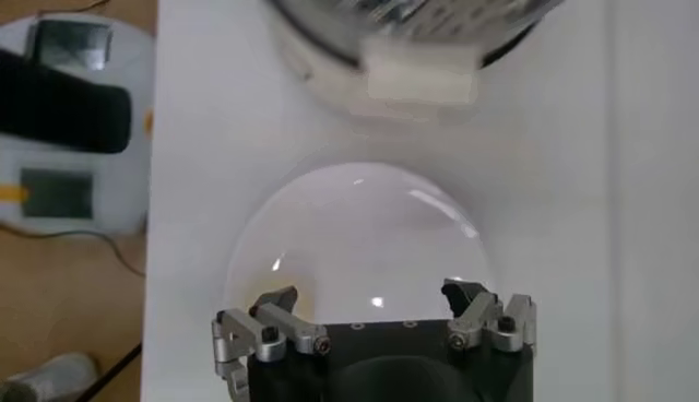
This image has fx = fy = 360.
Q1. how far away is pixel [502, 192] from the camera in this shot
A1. 0.473 m

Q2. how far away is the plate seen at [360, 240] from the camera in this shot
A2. 0.437 m

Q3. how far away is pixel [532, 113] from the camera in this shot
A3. 0.486 m

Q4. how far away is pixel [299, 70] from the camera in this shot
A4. 0.411 m

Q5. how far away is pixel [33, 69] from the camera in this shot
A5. 0.733 m

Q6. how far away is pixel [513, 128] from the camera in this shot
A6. 0.481 m

